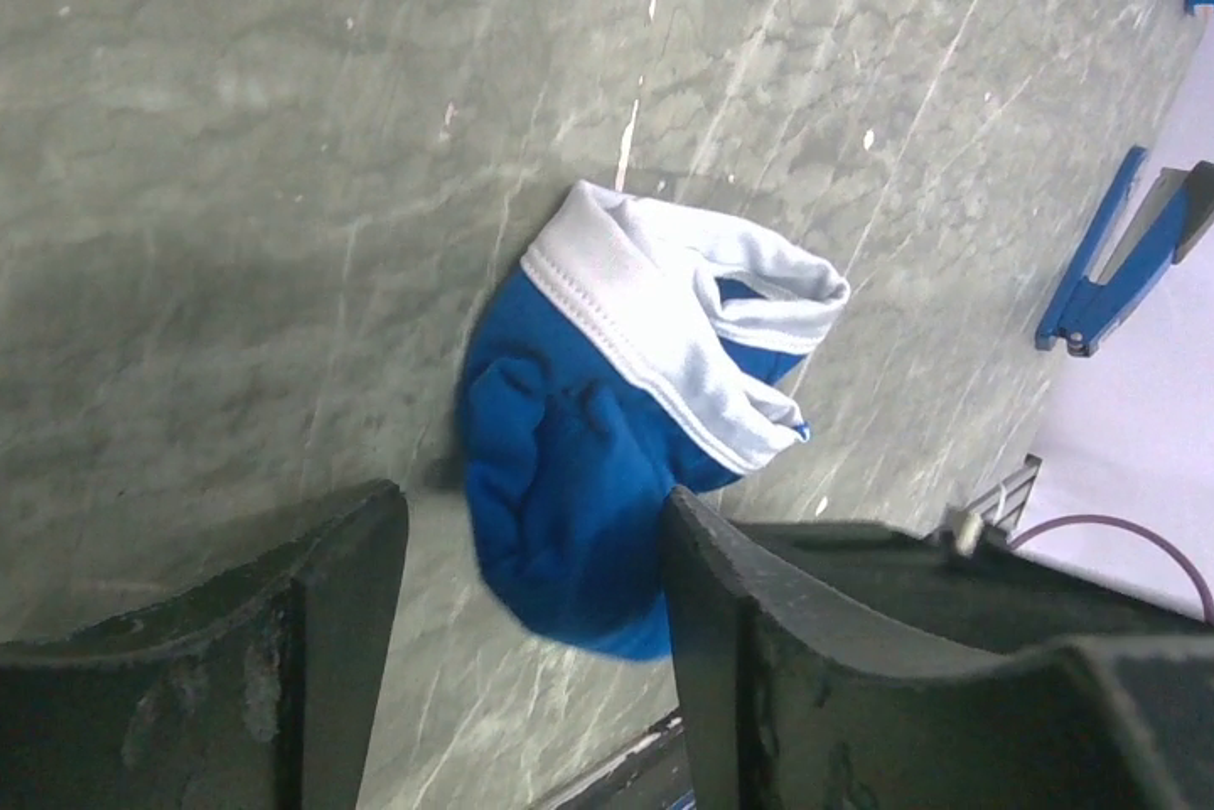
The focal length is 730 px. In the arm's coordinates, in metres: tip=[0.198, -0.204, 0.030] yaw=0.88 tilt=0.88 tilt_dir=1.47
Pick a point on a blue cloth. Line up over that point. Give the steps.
Blue cloth: at (579, 451)
Spot straight below the gripper: (529, 494)
Error right in the picture ~ 0.007 m
Error up in the picture ~ 0.011 m
Picture right, in the arm's axes = (cos(yaw), sin(yaw)) = (cos(0.88), sin(0.88)) = (0.637, 0.771)
Picture up, in the arm's axes = (-sin(yaw), cos(yaw)) = (-0.771, 0.637)
Move = error right * picture right + error up * picture up = 0.007 * (0.637, 0.771) + 0.011 * (-0.771, 0.637) = (-0.004, 0.012) m
Target = tip + move = (0.198, -0.204) + (-0.004, 0.012) = (0.194, -0.192) m
Length of the move = sqrt((-0.004)**2 + 0.012**2) = 0.013 m
Lined up before moving (within 0.02 m)? 0.013 < 0.02, so yes
